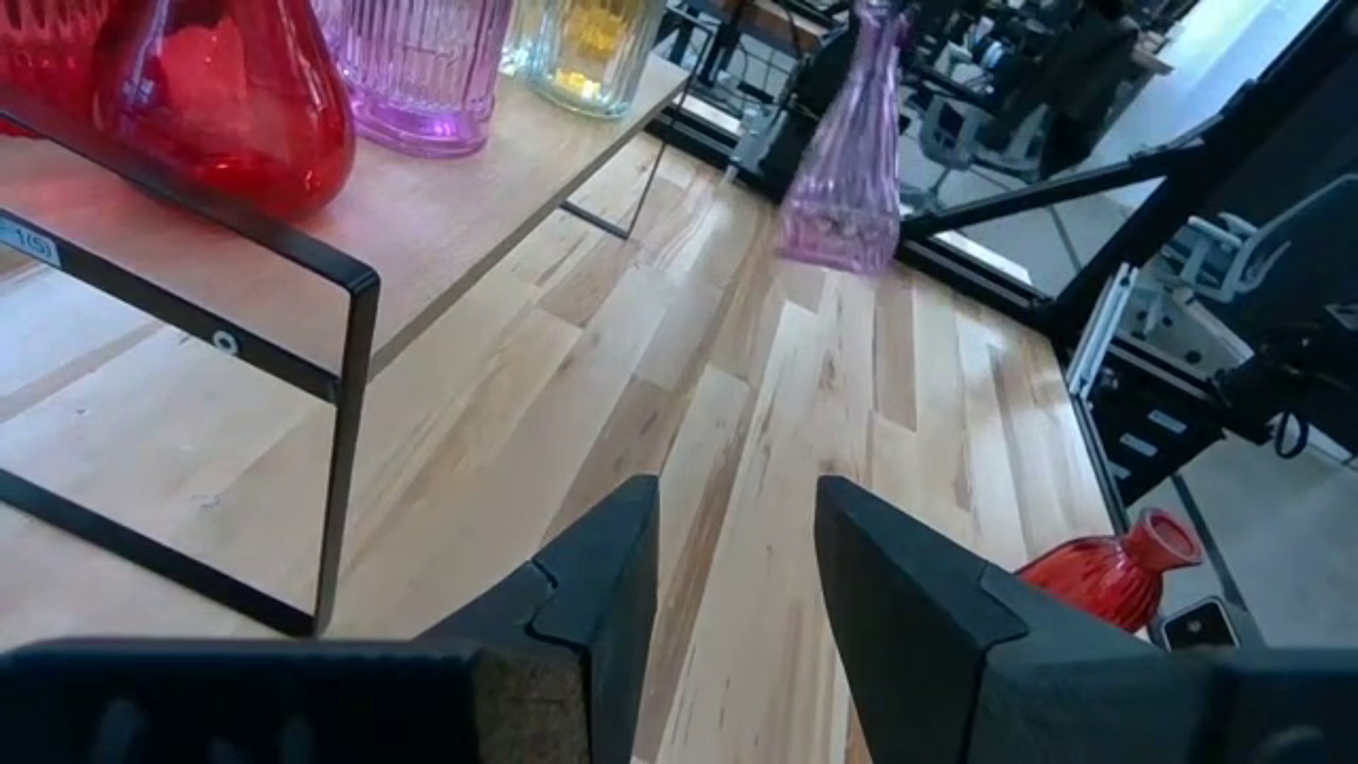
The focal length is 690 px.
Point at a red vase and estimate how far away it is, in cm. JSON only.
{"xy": [1100, 571], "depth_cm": 39.4}
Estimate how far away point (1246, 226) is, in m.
3.254
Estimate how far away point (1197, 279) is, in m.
3.316
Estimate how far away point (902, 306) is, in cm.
70.3
